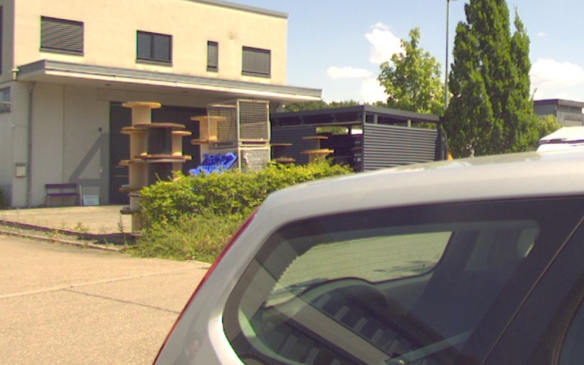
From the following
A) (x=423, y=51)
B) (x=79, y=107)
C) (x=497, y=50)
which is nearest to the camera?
(x=497, y=50)

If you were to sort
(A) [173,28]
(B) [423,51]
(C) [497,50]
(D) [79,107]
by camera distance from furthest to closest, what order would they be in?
(B) [423,51] → (A) [173,28] → (D) [79,107] → (C) [497,50]

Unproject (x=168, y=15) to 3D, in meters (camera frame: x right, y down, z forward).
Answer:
(-5.26, -7.09, 31.86)

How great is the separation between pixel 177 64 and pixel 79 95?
4503mm

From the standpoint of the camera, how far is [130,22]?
101 feet

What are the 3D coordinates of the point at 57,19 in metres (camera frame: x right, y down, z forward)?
(-9.00, -6.21, 29.22)

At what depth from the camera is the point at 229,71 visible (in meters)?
33.7

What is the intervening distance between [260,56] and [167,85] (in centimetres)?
745

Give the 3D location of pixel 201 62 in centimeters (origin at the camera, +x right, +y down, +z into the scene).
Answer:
(-395, -528, 3287)

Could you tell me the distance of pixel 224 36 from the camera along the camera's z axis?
33.5m

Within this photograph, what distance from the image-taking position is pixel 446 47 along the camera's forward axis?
29.2 meters

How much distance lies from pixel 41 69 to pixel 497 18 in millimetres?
16493

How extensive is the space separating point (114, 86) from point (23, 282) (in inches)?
762

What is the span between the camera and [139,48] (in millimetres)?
31385

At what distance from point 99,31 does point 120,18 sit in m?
1.05

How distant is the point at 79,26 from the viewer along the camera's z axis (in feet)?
97.7

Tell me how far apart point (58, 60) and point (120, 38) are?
2.71 meters

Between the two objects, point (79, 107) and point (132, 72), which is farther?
point (79, 107)

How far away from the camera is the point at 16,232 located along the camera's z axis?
19.9 m

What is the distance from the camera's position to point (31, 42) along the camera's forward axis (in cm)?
2868

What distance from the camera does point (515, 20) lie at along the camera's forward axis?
25.9m

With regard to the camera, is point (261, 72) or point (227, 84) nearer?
point (227, 84)

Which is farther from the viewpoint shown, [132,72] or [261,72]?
[261,72]
